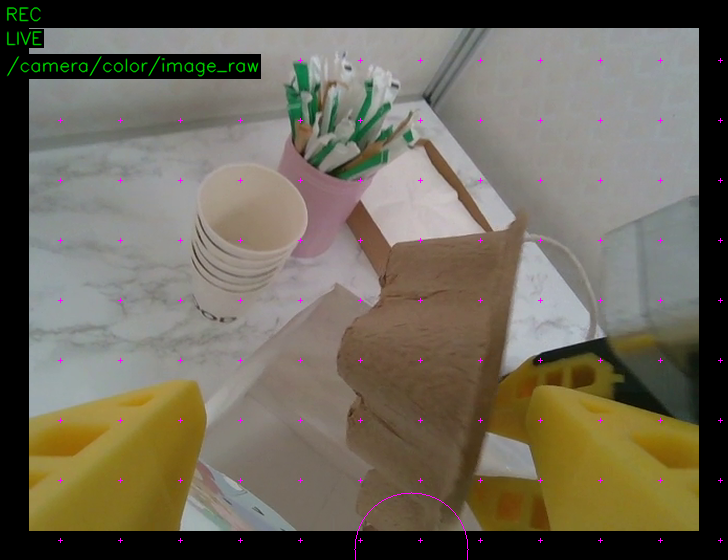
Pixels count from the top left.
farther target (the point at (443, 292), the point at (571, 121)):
the point at (571, 121)
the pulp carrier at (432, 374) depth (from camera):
10.1 cm
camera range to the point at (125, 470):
6.7 cm
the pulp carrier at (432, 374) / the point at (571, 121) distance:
78.9 cm
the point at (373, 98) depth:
42.0 cm
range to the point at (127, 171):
50.9 cm
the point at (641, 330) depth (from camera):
8.1 cm
